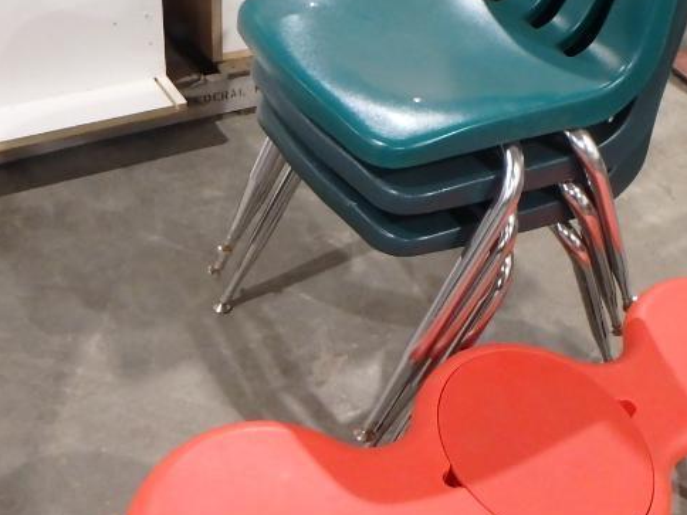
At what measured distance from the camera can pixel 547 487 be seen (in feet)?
3.31

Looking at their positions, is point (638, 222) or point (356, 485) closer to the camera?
point (356, 485)

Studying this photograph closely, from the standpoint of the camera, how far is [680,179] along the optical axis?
6.96ft

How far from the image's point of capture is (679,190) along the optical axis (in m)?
2.08

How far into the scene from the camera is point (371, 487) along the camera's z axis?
3.30 ft

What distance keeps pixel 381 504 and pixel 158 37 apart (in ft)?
4.04

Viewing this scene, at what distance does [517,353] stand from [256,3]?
59 centimetres

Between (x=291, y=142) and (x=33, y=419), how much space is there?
2.05ft

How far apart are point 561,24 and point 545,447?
61cm

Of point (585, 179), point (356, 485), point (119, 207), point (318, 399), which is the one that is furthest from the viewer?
point (119, 207)

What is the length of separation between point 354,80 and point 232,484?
1.60ft

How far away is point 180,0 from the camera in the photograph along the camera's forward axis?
2.12 m

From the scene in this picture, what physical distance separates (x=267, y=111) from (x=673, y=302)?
0.67 metres

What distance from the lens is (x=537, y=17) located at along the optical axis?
1.30 metres

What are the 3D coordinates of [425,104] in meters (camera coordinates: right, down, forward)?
(0.10, -0.18, 1.04)

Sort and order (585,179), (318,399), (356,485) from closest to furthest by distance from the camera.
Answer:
1. (356,485)
2. (585,179)
3. (318,399)

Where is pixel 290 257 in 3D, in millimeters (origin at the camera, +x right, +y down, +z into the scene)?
(-101, 1, 1806)

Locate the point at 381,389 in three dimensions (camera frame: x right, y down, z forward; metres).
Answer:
(0.07, 0.23, 1.56)

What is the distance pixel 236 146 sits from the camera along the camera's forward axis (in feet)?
6.76

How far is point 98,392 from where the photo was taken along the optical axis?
1522mm

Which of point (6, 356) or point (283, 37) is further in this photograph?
point (6, 356)

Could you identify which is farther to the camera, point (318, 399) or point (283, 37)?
point (318, 399)

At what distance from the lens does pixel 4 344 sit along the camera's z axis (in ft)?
5.22
